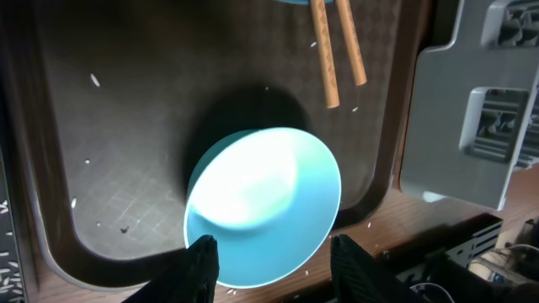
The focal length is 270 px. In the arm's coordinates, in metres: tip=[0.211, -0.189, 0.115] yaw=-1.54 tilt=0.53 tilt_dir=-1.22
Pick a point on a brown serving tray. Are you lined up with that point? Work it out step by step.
Brown serving tray: at (126, 151)
Going straight down, the gripper lands at: (201, 171)
Error right in the picture ≈ -0.039 m
Error up in the picture ≈ 0.007 m
Picture right, in the arm's axes = (cos(yaw), sin(yaw)) = (cos(-1.54), sin(-1.54)) = (0.031, -1.000)
Picture up, in the arm's axes = (-sin(yaw), cos(yaw)) = (1.000, 0.031)
Move = error right × picture right + error up × picture up = -0.039 × (0.031, -1.000) + 0.007 × (1.000, 0.031) = (0.006, 0.039) m
Goal = tip + move = (0.211, -0.189) + (0.006, 0.039) = (0.217, -0.150) m
Distance to move = √(0.006² + 0.039²) = 0.039 m
Lined up (within 0.02 m)? 0.039 ≥ 0.02, so no
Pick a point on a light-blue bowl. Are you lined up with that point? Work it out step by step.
Light-blue bowl: at (263, 206)
Going straight down, the gripper lands at: (201, 171)
Error right in the picture ≈ 0.059 m
Error up in the picture ≈ -0.055 m
Picture right, in the arm's axes = (cos(yaw), sin(yaw)) = (cos(-1.54), sin(-1.54)) = (0.031, -1.000)
Picture up, in the arm's axes = (-sin(yaw), cos(yaw)) = (1.000, 0.031)
Move = error right × picture right + error up × picture up = 0.059 × (0.031, -1.000) + (-0.055) × (1.000, 0.031) = (-0.053, -0.061) m
Goal = tip + move = (0.211, -0.189) + (-0.053, -0.061) = (0.158, -0.250) m
Distance to move = √((-0.053)² + (-0.061)²) = 0.081 m
Lined up (within 0.02 m)? 0.081 ≥ 0.02, so no
